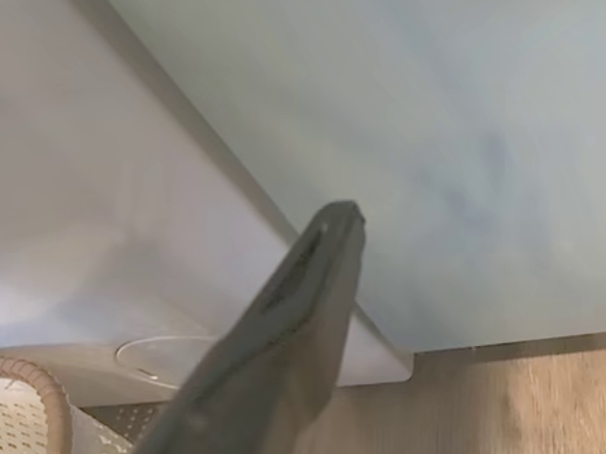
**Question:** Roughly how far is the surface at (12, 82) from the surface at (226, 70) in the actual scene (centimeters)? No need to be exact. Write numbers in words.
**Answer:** seven centimetres

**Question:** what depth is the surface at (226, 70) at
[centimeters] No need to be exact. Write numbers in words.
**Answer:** twenty-two centimetres

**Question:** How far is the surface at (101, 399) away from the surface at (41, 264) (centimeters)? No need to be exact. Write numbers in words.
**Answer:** twenty-one centimetres

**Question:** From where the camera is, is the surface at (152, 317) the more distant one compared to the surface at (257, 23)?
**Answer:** yes

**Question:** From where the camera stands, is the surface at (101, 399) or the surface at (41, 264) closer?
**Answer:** the surface at (41, 264)

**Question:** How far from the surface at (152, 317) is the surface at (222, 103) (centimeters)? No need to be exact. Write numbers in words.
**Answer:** nineteen centimetres

